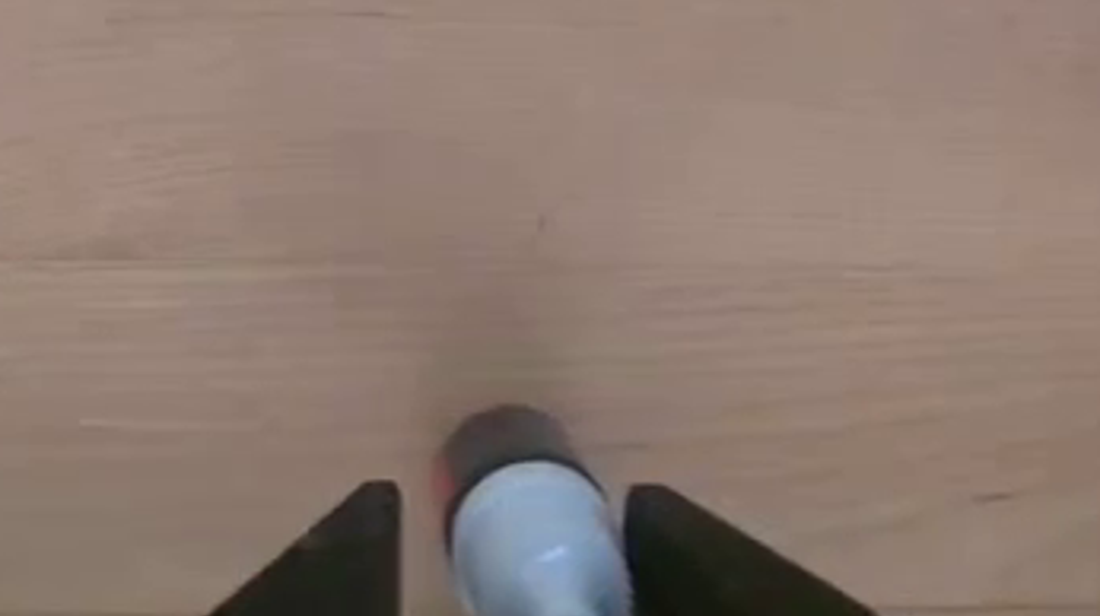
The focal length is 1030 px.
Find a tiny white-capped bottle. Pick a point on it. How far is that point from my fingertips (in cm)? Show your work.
Where the fingertips would meet: at (530, 527), depth ≈ 10.9 cm
Tiny white-capped bottle: at (538, 560), depth ≈ 9.6 cm
Ahead = object depth − fingertip depth = 9.6 − 10.9 = -1.3 cm
Right of the fingertips ≈ 0.0 cm
Down from the fingertips ≈ 0.1 cm
Distance = √(ahead² + right² + down²) = √((-1.3)² + 0.0² + 0.1²) = 1.3 cm
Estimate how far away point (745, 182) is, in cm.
13.4
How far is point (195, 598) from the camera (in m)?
0.14
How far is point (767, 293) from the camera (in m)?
0.14
